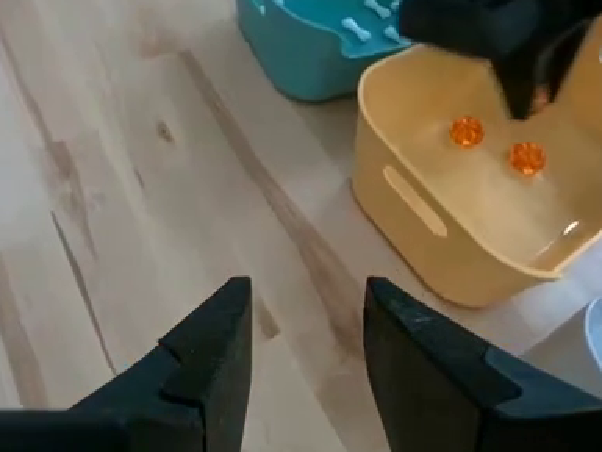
With the spot at pixel (143, 322) as zero, what's the depth of the spot at pixel (58, 74)?
A) 8 cm
B) 16 cm
A
Compare the depth of the spot at pixel (177, 393) and the spot at pixel (249, 301). Which is farther?
A) the spot at pixel (249, 301)
B) the spot at pixel (177, 393)
A
Between the spot at pixel (105, 393) and the spot at pixel (49, 129), which is nearer the lens?
A) the spot at pixel (105, 393)
B) the spot at pixel (49, 129)
A
What's the z-distance of the spot at pixel (218, 355) from the camera?
A) 7 cm
B) 14 cm
C) 2 cm
D) 3 cm
A
how far is the spot at pixel (58, 74) from the spot at pixel (49, 129) in real life
A) 3 cm
B) 5 cm
B
how far the spot at pixel (143, 322) from the spot at pixel (177, 393)
A) 13 cm
B) 69 cm
C) 39 cm
D) 22 cm
D
